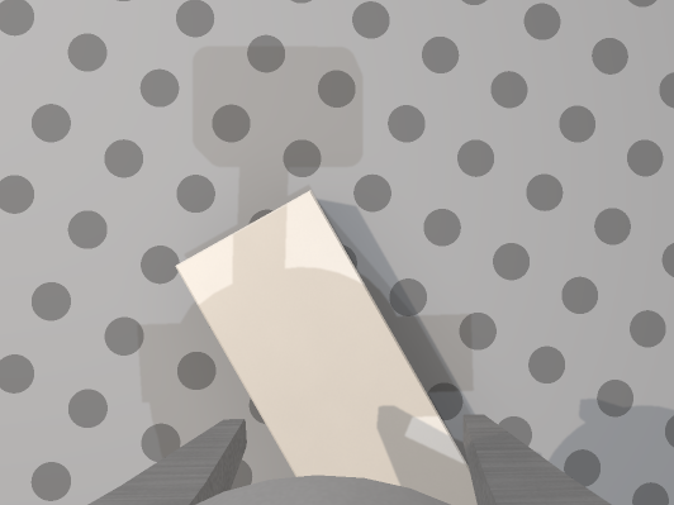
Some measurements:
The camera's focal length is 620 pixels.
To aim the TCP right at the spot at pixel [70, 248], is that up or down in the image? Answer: up
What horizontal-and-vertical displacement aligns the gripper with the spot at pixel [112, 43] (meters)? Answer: left by 0.118 metres, up by 0.125 metres
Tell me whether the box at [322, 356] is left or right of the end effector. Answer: left
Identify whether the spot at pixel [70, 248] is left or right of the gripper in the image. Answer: left
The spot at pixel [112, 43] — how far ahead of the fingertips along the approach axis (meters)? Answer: approx. 0.135 metres
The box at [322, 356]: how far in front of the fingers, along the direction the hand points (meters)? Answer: approx. 0.078 metres
